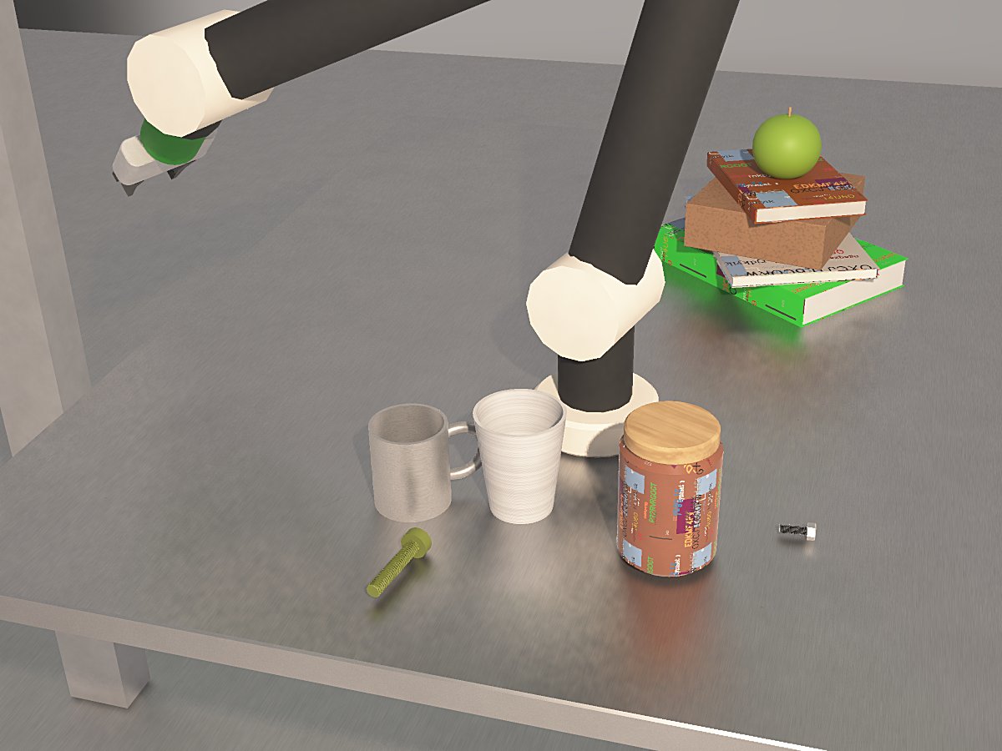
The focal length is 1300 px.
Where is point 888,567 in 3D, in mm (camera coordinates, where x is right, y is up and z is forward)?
(304, -151, 1022)

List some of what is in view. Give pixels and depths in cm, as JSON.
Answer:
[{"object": "bolt", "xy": [409, 550], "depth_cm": 103.1}]

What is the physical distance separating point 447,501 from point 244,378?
1.041 feet

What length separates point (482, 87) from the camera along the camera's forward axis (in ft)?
17.16

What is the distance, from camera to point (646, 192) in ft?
3.45

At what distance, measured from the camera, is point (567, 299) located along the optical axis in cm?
111.0

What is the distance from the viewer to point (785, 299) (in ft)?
4.57

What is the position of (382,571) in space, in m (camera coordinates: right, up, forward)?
(-0.092, -0.152, 1.007)

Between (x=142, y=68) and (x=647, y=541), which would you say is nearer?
(x=647, y=541)

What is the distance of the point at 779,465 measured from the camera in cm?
115.3

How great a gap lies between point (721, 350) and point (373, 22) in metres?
0.52

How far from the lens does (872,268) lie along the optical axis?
1399 millimetres

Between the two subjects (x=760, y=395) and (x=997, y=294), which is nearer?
(x=760, y=395)

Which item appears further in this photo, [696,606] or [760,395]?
[760,395]

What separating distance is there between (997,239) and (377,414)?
0.88m

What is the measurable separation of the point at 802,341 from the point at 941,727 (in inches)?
21.88

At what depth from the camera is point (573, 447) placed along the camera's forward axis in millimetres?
1167

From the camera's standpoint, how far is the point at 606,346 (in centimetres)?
111.1
